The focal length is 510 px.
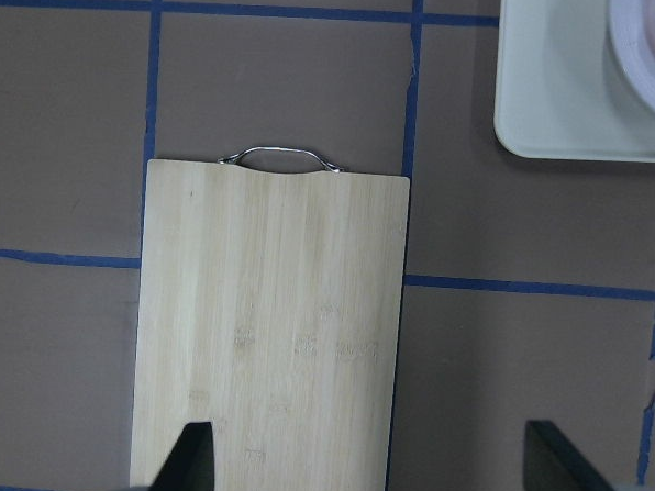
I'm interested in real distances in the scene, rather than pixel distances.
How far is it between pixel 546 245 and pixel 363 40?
0.832 ft

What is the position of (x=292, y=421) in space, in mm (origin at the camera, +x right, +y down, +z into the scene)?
(-33, 167, 481)

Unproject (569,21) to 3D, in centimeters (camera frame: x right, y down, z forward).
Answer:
(21.7, -20.1, 45.9)

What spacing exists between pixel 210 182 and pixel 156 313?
0.13 meters

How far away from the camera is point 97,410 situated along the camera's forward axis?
49.7 cm

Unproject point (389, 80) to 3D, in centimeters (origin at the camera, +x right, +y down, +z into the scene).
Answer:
(5.7, -15.2, 47.2)

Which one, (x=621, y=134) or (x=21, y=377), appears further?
(x=21, y=377)

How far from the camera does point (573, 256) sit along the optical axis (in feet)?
1.54

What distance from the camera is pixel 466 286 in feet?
1.56

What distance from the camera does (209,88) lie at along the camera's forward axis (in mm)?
479

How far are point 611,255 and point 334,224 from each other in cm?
25.5

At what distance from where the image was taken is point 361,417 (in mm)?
478

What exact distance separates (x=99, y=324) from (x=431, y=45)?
41.0 cm

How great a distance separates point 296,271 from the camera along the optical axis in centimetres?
47.5

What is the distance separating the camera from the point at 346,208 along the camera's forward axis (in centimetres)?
47.2

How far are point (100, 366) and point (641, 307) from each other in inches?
20.20

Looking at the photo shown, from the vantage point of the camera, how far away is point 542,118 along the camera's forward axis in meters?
0.46

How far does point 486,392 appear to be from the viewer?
479 millimetres

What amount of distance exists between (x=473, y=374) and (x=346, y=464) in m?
0.15

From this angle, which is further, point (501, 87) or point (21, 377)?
point (21, 377)
